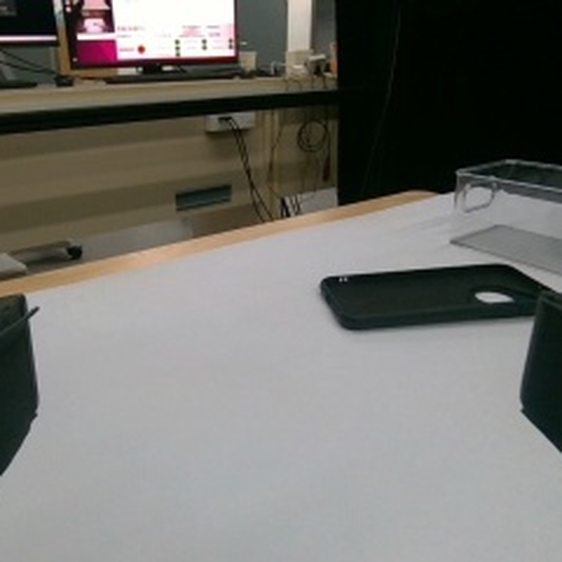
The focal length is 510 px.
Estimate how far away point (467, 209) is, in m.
0.494
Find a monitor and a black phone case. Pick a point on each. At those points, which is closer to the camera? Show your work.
Monitor: pixel (127, 33), depth ~ 175.4 cm
Black phone case: pixel (413, 298), depth ~ 40.0 cm
Compare the depths: 40.0 < 175.4
Answer: black phone case
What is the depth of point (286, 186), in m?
1.869
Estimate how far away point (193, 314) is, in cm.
39.1
